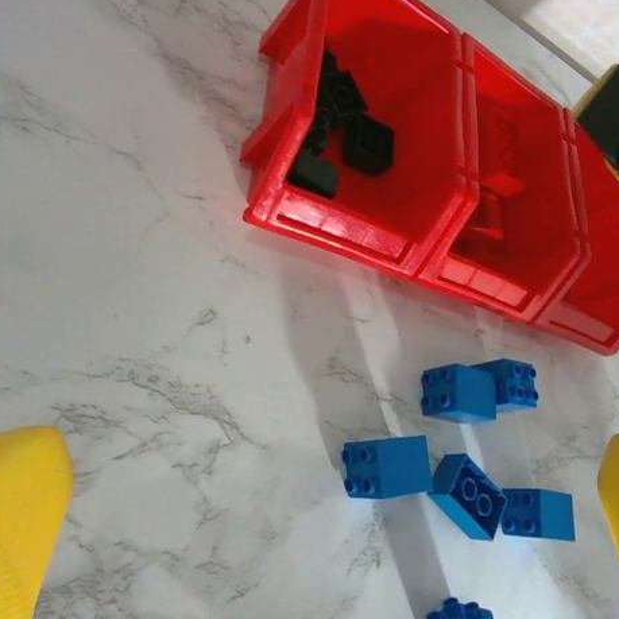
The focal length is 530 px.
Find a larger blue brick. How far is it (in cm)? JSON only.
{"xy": [464, 491], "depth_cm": 34.2}
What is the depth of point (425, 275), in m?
0.35
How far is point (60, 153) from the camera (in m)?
0.27
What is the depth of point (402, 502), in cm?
32.9
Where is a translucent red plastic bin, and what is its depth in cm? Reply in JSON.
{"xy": [522, 170], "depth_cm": 40.9}
